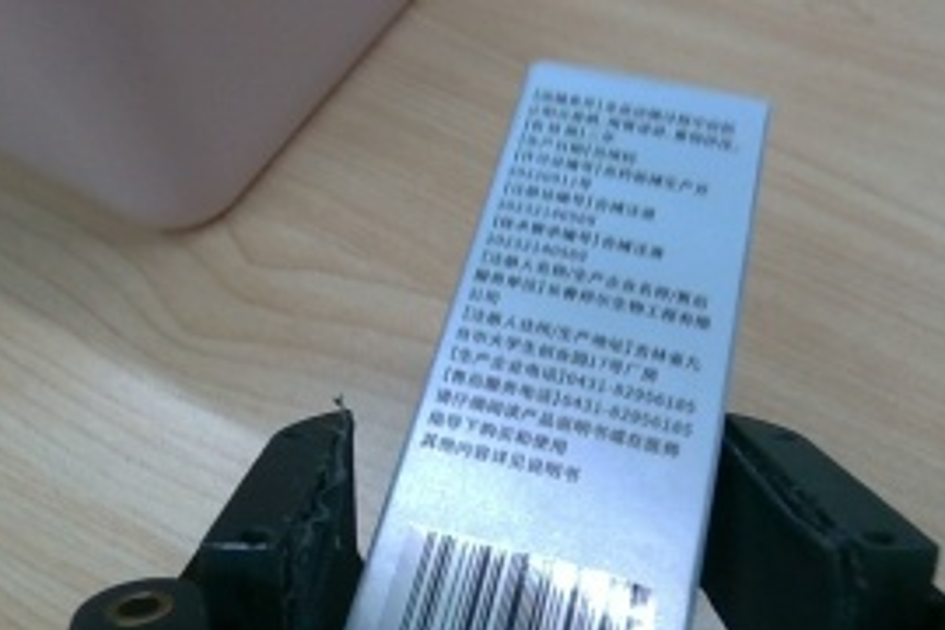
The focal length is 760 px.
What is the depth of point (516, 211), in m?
0.096
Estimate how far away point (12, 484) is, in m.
0.176
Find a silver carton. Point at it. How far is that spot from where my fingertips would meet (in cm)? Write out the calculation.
Where the fingertips would meet: at (528, 463), depth ≈ 11.2 cm
Silver carton: at (568, 456), depth ≈ 8.4 cm
Forward = object depth - fingertip depth = 8.4 - 11.2 = -2.8 cm
Right of the fingertips ≈ 0.2 cm
Down from the fingertips ≈ -0.2 cm
Total distance = sqrt(forward^2 + right^2 + down^2) = sqrt((-2.8)^2 + 0.2^2 + (-0.2)^2) = 2.8 cm
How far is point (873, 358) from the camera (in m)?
0.186
